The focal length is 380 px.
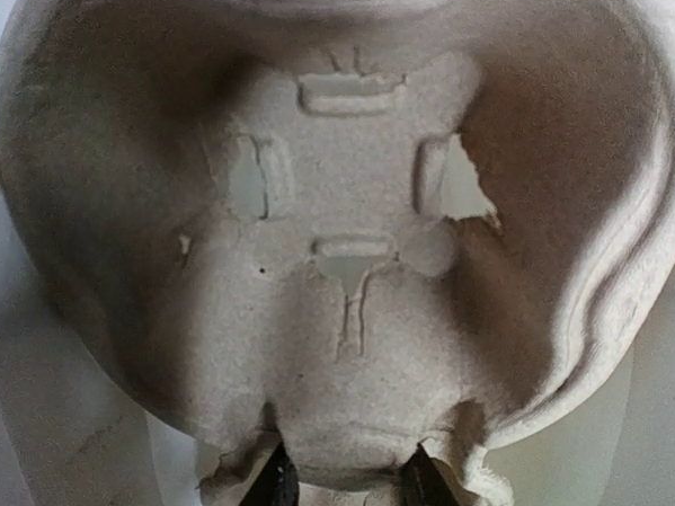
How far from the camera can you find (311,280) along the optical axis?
98mm

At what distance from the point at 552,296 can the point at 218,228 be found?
7.4 centimetres

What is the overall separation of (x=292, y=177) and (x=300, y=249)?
1.9 cm

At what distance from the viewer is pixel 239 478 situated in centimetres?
8.5

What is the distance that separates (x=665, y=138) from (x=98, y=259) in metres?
0.103

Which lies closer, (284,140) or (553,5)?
(553,5)

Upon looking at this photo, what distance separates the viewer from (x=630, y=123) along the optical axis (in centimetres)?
4.3

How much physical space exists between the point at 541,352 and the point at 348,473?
0.052 m

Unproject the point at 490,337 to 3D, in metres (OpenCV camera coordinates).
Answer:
(0.035, 0.019, 0.081)

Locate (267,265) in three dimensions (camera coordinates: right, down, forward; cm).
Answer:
(-1.8, 0.3, 9.8)

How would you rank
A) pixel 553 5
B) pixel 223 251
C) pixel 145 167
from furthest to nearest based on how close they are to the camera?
pixel 223 251, pixel 145 167, pixel 553 5

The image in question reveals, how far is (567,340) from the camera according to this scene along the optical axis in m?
0.061

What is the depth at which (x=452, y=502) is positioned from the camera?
0.062 meters

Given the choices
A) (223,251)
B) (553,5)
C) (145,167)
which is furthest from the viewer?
(223,251)

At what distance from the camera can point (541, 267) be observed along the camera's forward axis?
0.211 feet

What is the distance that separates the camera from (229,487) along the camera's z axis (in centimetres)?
8.6

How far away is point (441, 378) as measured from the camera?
3.28 inches

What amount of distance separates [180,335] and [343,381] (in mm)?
38

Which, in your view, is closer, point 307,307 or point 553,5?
point 553,5

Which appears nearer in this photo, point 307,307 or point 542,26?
point 542,26

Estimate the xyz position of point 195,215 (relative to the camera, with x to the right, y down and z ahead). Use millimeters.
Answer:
(-32, -9, 82)

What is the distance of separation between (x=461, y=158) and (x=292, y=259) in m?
0.049

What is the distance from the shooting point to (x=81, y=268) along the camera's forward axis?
0.210ft
